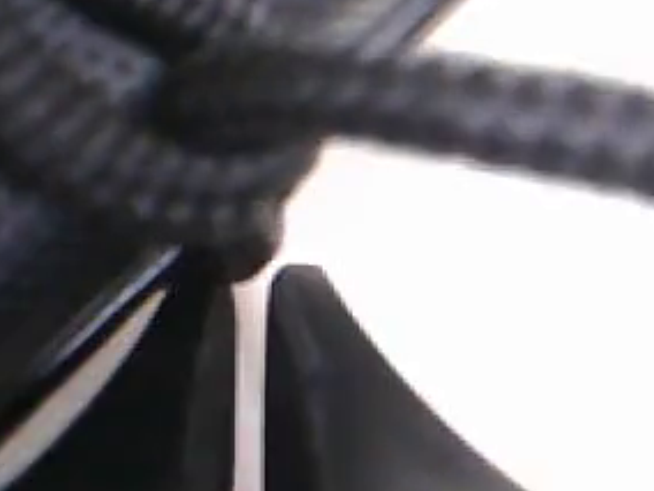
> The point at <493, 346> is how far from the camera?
about 15.2 centimetres
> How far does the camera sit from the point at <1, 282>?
about 8.8 centimetres
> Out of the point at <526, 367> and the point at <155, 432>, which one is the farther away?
the point at <526, 367>
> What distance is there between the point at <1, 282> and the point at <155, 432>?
about 1.7 centimetres
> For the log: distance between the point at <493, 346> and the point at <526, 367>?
about 0.5 centimetres
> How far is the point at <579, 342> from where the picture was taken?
about 15.4 centimetres
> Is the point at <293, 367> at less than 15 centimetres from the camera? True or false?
true
